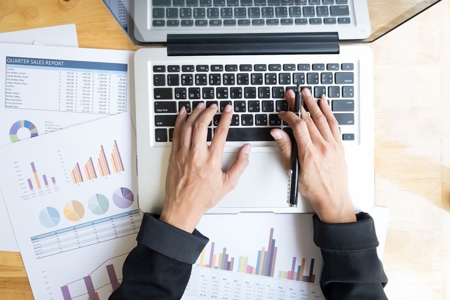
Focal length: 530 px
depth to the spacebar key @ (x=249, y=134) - 71.9 cm
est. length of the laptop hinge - 23.0 cm
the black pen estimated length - 16.0 cm
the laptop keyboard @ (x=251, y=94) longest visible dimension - 27.0 cm
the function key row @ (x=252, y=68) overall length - 27.0 cm
